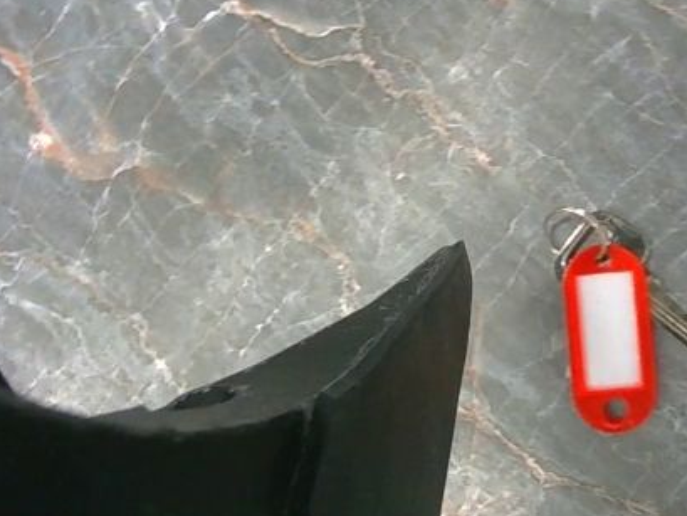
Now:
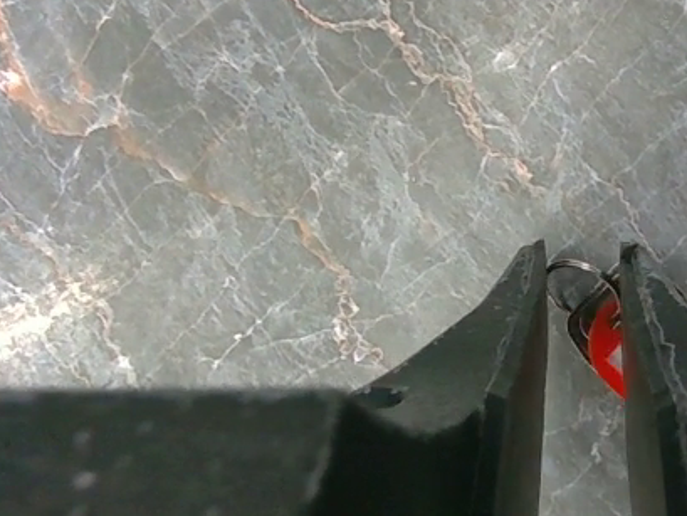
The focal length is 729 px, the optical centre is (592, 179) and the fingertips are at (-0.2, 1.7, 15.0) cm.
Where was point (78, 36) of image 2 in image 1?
[100, 97]
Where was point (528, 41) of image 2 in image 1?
[474, 55]
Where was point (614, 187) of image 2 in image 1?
[556, 159]
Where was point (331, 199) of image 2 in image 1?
[328, 200]
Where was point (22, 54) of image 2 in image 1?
[52, 118]
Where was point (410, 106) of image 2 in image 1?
[386, 118]
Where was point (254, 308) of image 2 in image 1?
[271, 300]
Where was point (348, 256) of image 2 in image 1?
[347, 245]
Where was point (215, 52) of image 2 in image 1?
[219, 96]
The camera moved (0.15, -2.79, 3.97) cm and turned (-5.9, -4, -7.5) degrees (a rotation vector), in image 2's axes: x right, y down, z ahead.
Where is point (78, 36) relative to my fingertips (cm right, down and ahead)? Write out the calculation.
Same point in image 1: (100, 97)
Lens distortion: small
Without the rotation = (100, 97) rotated by (5.9, 4, 7.5) degrees = (181, -34)
Shift in x = 181 - 78 = 103 px
Pixels from centre = 181 - 592 = -411 px
Depth = (focal length * move right - pixels from centre * move ahead) / shift = (729 * 0.15 - (-411) * 3.97) / 103 = (109.35 - (-1631.67)) / 103 = 1741.02 / 103 = 16.9 cm
Right of the camera ~ -12.1 cm
Down from the camera ~ -3.4 cm
From the fingertips = (right, down, depth) - fingertips = (-12.1, -3.4, 16.9) - (-0.2, 1.7, 15.0) = (-11.9, -5.1, 1.9) cm
Is that point where the fingertips would close? no
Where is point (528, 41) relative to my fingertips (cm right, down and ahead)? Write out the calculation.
Same point in image 1: (474, 55)
Lens distortion: small
Without the rotation = (474, 55) rotated by (5.9, 4, 7.5) degrees = (546, -34)
Shift in y = -34 - 41 = -75 px
Pixels from centre = -34 - 179 = -213 px
Depth = (focal length * move down - pixels from centre * move ahead) / shift = (729 * (-2.79) - (-213) * 3.97) / (-75) = (-2033.91 - (-845.61)) / (-75) = -1188.3 / (-75) = 15.8 cm
Right of the camera = (x - centre x) * depth / focal length = (528 - 592) * 15.8 / 729 = -1.4 cm
Down from the camera = (y - centre y) * depth / focal length = (41 - 179) * 15.8 / 729 = -3.0 cm
From the fingertips = (right, down, depth) - fingertips = (-1.4, -3.0, 15.8) - (-0.2, 1.7, 15.0) = (-1.2, -4.7, 0.8) cm
Is that point where the fingertips would close? no
